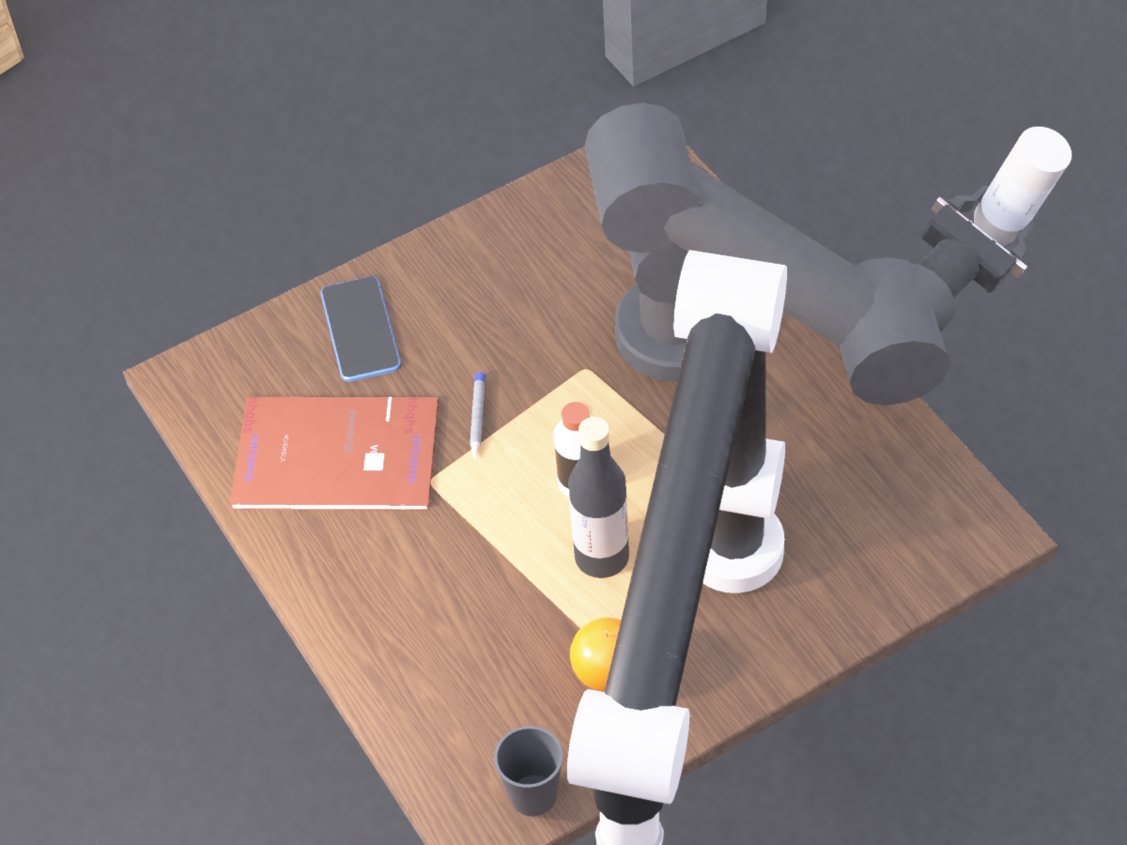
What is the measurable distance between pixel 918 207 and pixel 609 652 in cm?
158.4

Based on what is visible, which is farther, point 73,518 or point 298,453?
point 73,518

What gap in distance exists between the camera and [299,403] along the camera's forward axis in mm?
2601

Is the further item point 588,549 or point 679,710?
point 588,549

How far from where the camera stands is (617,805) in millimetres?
1933

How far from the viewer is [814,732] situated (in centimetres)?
311.8

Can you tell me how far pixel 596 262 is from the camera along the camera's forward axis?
8.921 feet

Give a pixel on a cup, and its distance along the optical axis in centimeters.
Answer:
[530, 768], 229.9 centimeters

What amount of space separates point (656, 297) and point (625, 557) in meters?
0.290

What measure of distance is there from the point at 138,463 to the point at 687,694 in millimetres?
1359

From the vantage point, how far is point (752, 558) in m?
2.411

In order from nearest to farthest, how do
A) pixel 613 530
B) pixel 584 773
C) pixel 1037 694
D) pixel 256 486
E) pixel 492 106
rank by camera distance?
1. pixel 584 773
2. pixel 613 530
3. pixel 256 486
4. pixel 1037 694
5. pixel 492 106

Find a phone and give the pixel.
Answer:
(360,329)

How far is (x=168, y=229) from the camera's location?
373.6 cm

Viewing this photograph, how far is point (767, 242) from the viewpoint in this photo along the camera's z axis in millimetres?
2389

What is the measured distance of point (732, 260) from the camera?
2.036m

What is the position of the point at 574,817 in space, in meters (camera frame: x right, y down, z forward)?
(0.011, 0.398, 2.281)

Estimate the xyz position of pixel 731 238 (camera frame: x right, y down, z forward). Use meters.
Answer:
(0.177, -0.194, 2.388)

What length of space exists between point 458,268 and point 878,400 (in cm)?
57.1
